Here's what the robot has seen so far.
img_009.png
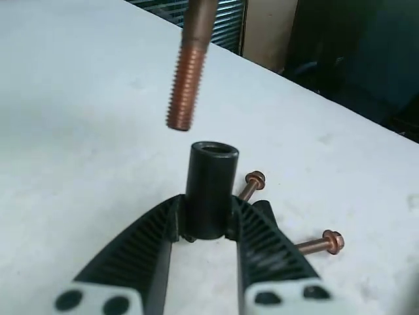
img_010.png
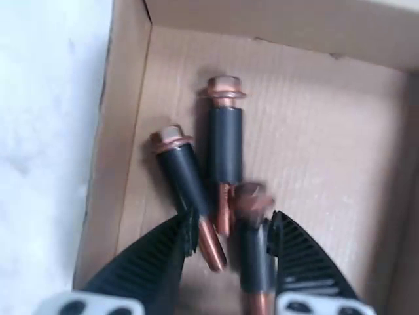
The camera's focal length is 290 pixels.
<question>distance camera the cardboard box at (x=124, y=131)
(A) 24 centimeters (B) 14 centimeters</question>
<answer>B</answer>
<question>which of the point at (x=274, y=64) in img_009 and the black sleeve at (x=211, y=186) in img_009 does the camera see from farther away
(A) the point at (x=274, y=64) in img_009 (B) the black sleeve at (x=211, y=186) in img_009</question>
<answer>A</answer>
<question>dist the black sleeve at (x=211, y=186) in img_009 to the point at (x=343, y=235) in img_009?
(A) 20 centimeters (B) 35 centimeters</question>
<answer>A</answer>
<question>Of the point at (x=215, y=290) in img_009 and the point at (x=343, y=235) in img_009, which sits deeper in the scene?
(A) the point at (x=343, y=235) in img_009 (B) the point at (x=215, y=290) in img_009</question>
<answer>A</answer>
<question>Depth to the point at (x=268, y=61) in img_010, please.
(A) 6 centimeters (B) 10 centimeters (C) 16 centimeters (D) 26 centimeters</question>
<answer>C</answer>
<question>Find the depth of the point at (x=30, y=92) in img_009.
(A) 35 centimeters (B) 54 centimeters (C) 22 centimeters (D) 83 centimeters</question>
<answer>A</answer>
